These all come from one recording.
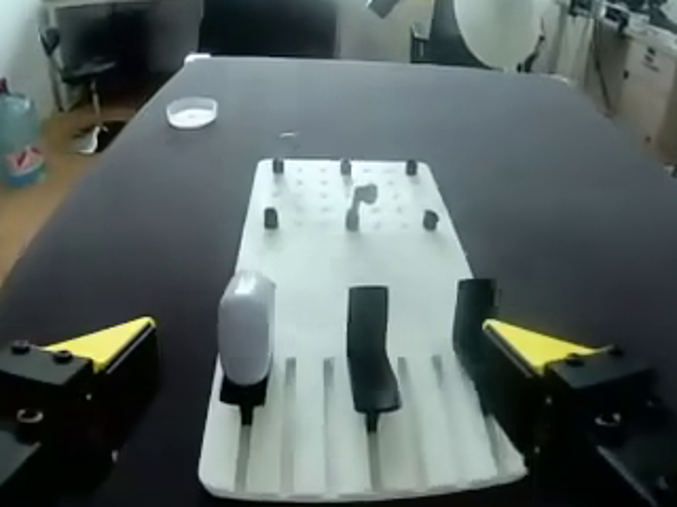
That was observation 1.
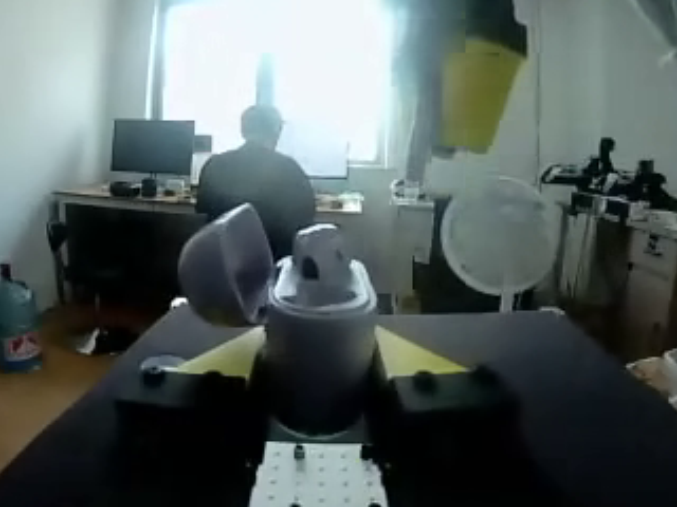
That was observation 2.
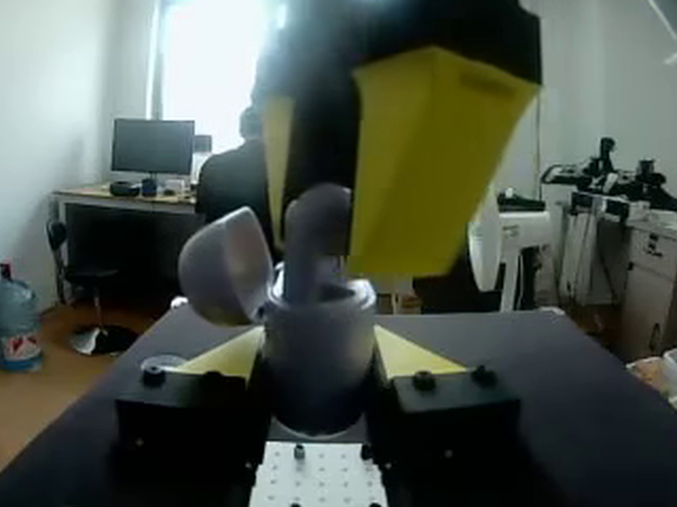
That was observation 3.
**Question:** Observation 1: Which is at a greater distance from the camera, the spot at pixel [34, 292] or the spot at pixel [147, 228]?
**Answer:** The spot at pixel [147, 228].

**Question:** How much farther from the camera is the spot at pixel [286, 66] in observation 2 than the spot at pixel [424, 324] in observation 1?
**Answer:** 2485 mm.

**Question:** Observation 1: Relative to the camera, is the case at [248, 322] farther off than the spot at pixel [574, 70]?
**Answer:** No.

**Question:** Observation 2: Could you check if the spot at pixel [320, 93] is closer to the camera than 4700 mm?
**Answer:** Yes.

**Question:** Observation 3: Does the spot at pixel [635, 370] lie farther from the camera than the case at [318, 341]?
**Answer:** Yes.

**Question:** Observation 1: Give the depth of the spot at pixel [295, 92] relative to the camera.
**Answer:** 565 mm.

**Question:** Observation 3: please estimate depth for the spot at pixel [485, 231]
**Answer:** 1192 mm.

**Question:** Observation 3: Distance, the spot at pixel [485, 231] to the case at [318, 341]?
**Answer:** 1185 mm.

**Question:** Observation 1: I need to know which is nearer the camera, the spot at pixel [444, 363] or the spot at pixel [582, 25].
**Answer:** The spot at pixel [444, 363].

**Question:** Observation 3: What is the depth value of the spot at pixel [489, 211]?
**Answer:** 1170 mm.

